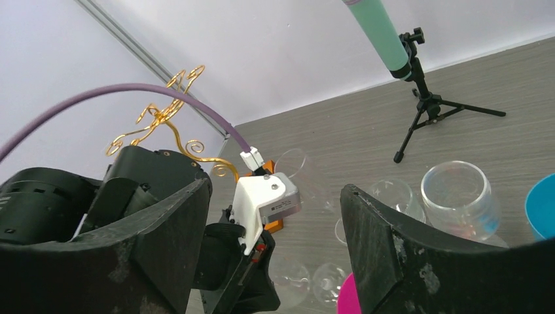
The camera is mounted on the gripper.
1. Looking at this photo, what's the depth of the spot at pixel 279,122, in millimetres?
~898 mm
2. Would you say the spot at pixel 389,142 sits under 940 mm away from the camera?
yes
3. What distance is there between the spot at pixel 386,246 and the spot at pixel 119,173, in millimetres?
~159 mm
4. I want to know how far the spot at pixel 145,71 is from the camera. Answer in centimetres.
~91.3 cm
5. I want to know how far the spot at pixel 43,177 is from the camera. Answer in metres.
~0.210 m
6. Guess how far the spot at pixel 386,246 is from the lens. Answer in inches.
~3.5 in
